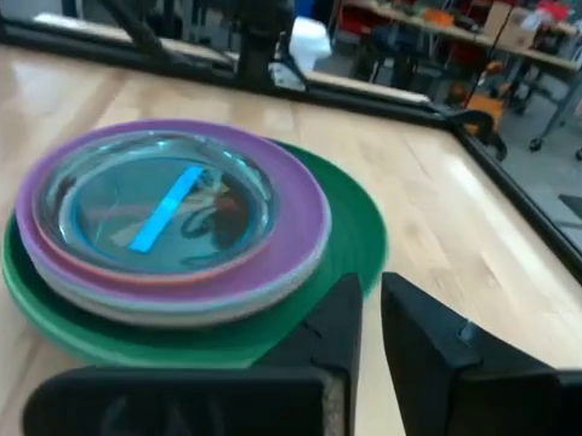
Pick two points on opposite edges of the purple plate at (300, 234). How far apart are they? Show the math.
Actual span ≈ 18.0 cm
Edges: (16, 211), (327, 211)
Span in the image = 327 − 16 = 311 px
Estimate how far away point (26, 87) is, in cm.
42.9
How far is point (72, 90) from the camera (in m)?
0.452
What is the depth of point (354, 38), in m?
3.291
